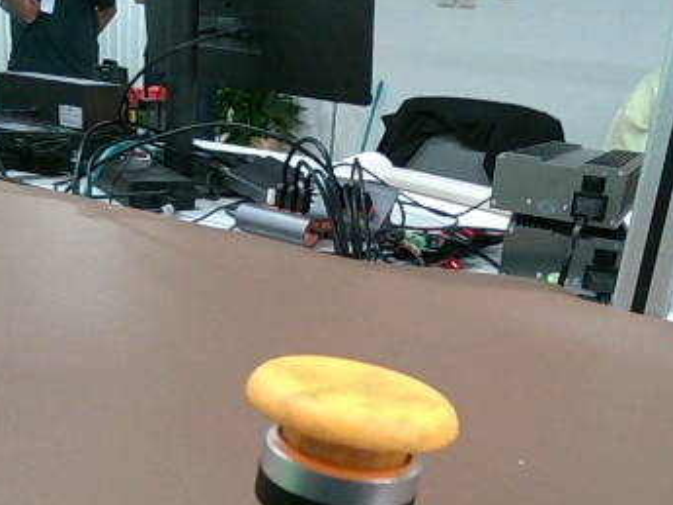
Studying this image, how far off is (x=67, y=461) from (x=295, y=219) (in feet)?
1.644

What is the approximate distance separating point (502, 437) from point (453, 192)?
0.825 metres

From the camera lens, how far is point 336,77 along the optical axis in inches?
37.56

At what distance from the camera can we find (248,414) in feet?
1.252

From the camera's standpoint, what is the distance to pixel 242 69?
3.501ft

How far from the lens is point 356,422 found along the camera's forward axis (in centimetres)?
11.5

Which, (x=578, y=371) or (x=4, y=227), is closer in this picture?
(x=578, y=371)

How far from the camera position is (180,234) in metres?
0.748

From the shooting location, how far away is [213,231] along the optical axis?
78.0cm

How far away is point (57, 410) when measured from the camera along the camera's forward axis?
36.9cm

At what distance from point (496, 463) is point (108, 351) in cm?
23.6

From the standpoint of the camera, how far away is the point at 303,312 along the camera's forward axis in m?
0.549

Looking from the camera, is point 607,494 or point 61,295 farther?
point 61,295

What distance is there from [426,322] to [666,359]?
0.167 meters

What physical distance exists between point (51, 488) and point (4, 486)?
19 millimetres

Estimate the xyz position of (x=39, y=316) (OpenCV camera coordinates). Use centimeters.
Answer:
(-19.3, 4.2, 49.3)

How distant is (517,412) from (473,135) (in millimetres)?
1872

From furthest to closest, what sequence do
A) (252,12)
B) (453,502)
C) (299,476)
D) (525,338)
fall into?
(252,12) > (525,338) > (453,502) > (299,476)

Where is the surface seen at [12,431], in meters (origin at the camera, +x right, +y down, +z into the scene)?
(-0.149, 0.083, 0.343)

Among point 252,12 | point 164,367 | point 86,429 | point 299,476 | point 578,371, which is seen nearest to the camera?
point 299,476

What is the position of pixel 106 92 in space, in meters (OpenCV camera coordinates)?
(-0.342, -0.235, 1.160)

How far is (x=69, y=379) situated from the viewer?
405 millimetres

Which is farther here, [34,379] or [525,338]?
[525,338]
